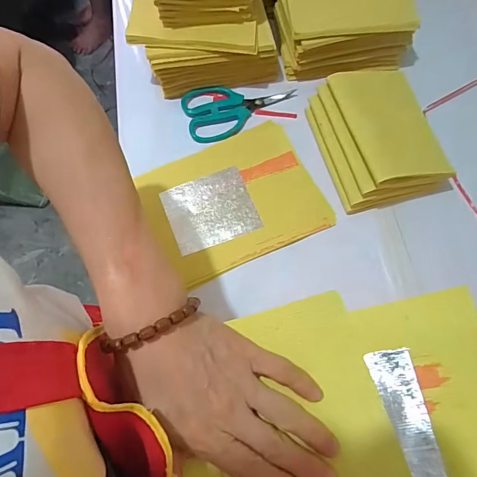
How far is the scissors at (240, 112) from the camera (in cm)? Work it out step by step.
Edge pixels: (182, 96), (293, 96)
True span across the line of sight ≈ 15.1 cm
Apparent span = 293 - 182 = 111 px
Focal length ≈ 390 px
Depth = focal length × true span / apparent span = 390 × 15.1 / 111 = 53.1 cm
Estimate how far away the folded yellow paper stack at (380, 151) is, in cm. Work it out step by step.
Edge pixels: (349, 71), (404, 200)
True span across the line of sight ≈ 17.2 cm
Apparent span = √((404 - 349)² + (200 - 71)²) = 140 px
Depth = focal length × true span / apparent span = 390 × 17.2 / 140 = 47.9 cm
